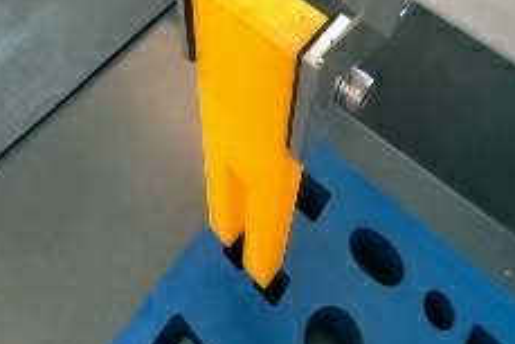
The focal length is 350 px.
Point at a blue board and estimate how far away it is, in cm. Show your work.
Position in the image: (426, 340)
Edge pixels: (149, 297), (511, 297)
Size in pixels = 511 - 149 = 362 px
Real size ~ 26.8 cm
Depth = focal length * real size / size in pixels = 350 * 26.8 / 362 = 25.9 cm
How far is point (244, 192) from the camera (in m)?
0.203
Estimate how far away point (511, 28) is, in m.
0.061
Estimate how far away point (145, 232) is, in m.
0.346
